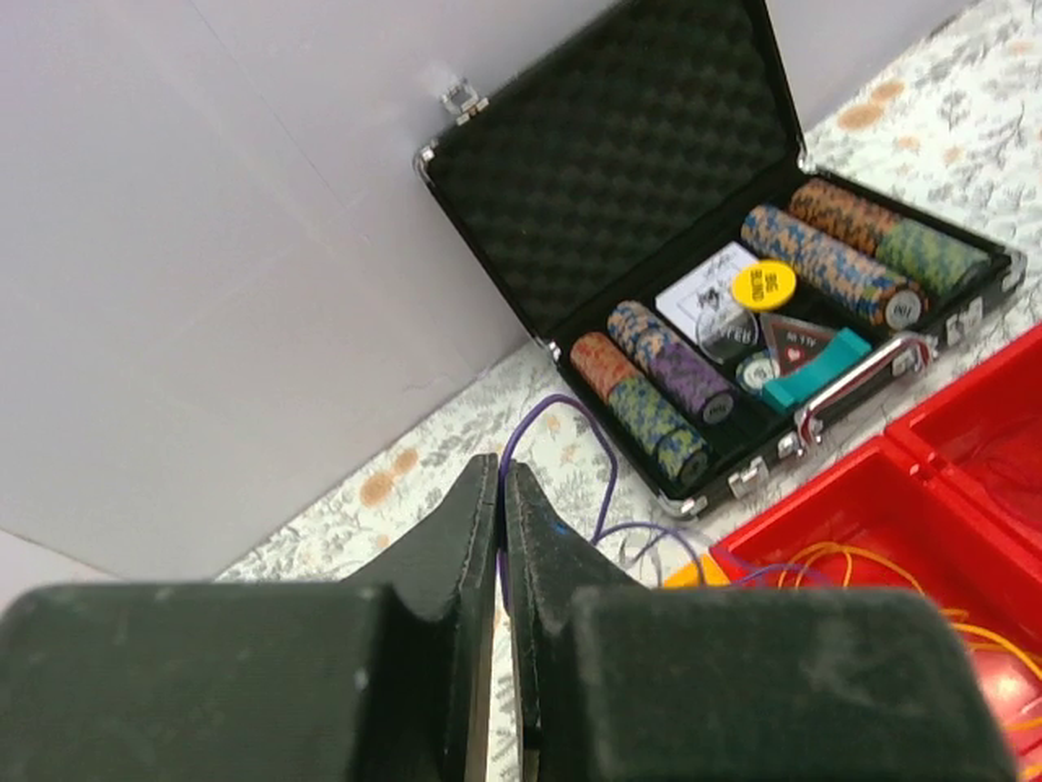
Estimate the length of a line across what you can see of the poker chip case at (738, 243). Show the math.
True size ~ 33.5 cm
Opposite edges: (583, 32), (857, 404)
Apparent size = sqrt((857 - 583)**2 + (404 - 32)**2) = 462 px
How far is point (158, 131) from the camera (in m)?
0.43
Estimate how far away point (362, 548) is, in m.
0.62
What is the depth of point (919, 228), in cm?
46.5
